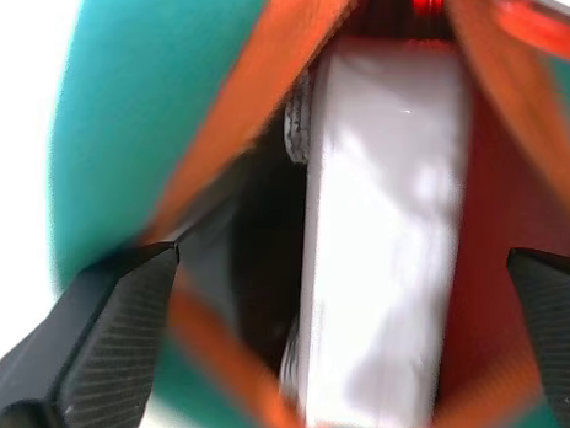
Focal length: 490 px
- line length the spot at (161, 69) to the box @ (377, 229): 48 millimeters
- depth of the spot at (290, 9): 70 millimeters
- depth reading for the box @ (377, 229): 93 millimeters
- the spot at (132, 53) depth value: 71 millimeters
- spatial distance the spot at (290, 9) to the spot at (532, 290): 65 millimeters
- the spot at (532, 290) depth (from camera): 87 millimeters
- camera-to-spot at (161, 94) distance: 74 millimeters
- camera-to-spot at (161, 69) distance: 72 millimeters
